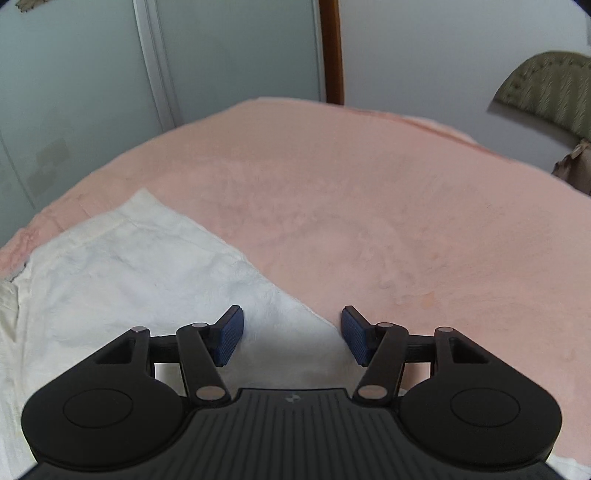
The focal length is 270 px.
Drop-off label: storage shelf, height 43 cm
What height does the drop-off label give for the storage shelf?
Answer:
43 cm
Estimate the camera's range to the spot at (211, 89). Report lengths in m. Round it. Leave out the unit.
Answer:
0.65
How far is the spot at (242, 263) from me, looking through this camera? Report lengths in m. Round it. Leave out the unit.
Answer:
0.19
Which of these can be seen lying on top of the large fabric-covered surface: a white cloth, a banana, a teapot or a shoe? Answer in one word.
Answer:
Cloth
Tell me the distance from the viewpoint to the pink bed cover seen at (369, 222). Report lengths in m. Round it. Leave out the unit.
Answer:
0.21
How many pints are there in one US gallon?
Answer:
8 pints
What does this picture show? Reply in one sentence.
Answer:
A black two-fingered gripper is in front of a rumpled white cloth lying on a large pink fabric-covered surface, with pale panels and a wall behind.
How far does the camera sit from the spot at (385, 374)? Report lengths in m. Round it. Leave out the unit.
Answer:
0.06
